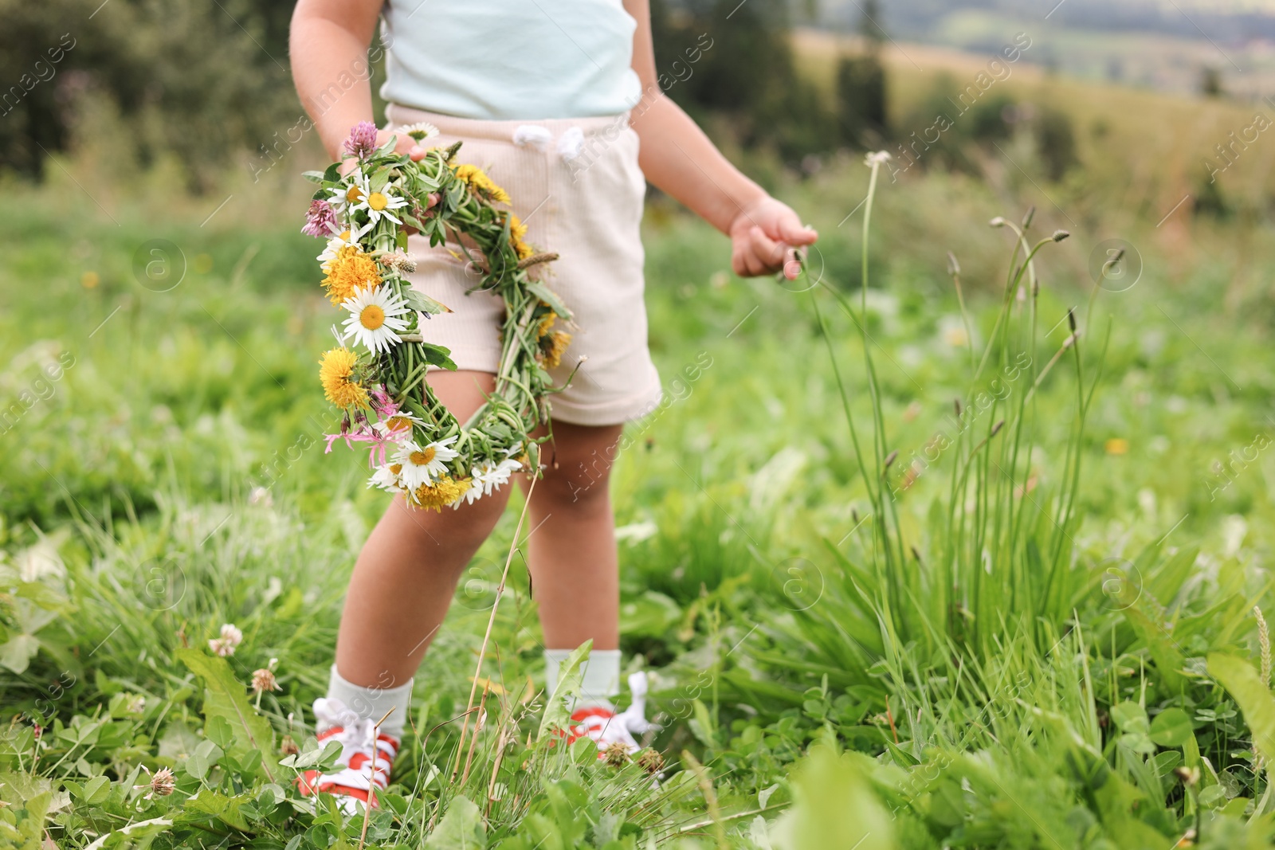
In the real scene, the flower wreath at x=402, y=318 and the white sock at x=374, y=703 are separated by 0.298 meters, point to point.
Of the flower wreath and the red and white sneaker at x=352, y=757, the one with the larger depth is the red and white sneaker.
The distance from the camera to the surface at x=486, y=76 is 0.923 meters.
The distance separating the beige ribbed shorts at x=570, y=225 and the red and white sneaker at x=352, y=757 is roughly 0.384 meters.
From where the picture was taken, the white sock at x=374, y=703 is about 0.959 meters away.
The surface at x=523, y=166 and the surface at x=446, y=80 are 0.074 meters apart.
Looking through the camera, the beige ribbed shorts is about 0.951 meters away.
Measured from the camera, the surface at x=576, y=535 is 1.040 meters away.
